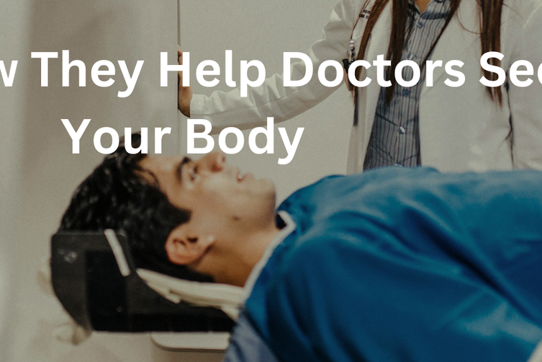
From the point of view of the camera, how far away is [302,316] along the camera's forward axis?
73cm

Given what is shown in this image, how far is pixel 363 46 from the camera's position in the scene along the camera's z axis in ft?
4.84

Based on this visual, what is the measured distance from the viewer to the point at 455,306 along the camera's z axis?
70cm

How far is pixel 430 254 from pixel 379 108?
0.71 m

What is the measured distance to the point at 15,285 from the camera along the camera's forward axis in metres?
0.56

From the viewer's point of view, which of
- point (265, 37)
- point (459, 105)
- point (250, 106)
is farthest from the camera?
point (265, 37)

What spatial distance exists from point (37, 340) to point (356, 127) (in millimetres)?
1042

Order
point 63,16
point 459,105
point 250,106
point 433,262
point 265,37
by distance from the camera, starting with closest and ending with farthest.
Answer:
point 63,16 → point 433,262 → point 459,105 → point 250,106 → point 265,37

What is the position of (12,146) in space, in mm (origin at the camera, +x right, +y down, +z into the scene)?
(-196, -25, 545)

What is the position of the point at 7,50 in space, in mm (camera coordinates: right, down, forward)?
(-194, -95, 526)

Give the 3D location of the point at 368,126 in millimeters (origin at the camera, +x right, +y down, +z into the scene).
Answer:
(188, -108, 1486)

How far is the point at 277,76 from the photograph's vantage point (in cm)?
166

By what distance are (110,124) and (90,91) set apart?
0.19 feet

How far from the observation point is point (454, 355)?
2.24ft

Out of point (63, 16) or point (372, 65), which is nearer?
point (63, 16)

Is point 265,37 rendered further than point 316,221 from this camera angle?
Yes

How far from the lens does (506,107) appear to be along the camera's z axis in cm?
139

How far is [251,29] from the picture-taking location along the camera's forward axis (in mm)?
2680

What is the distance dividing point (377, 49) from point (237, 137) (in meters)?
1.42

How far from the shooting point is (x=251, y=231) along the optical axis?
849 mm

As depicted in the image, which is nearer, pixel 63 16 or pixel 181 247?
pixel 63 16

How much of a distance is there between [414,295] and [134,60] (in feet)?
1.17

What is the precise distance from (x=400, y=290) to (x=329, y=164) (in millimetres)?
2105
